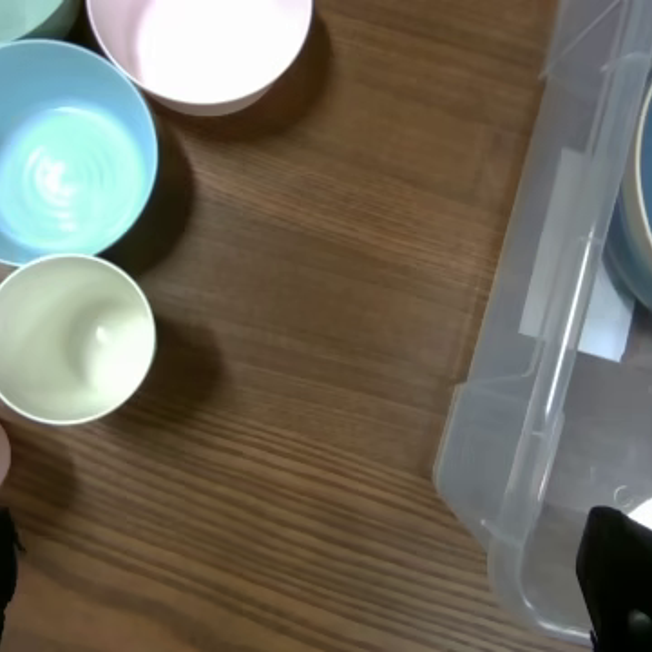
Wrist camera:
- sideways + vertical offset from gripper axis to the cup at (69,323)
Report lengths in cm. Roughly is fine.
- 13 centimeters left; 7 centimeters down.
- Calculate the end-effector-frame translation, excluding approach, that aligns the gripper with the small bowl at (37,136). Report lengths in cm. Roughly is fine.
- 16 centimeters left; 2 centimeters up.
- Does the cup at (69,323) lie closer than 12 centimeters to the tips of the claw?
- No.
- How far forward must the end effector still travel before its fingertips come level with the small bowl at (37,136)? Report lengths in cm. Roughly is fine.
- ~29 centimeters.
